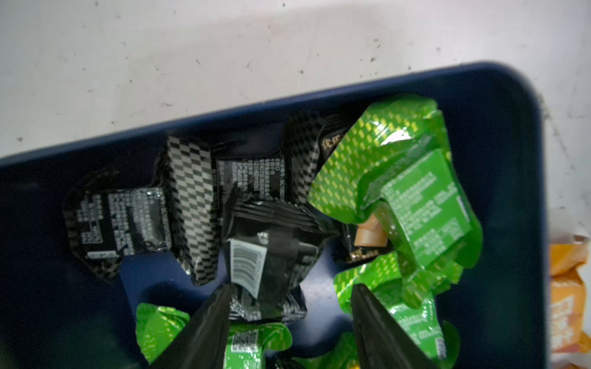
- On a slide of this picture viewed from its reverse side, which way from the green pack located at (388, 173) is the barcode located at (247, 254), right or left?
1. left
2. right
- 2
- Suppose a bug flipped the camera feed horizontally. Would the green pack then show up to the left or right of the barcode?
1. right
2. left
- 2
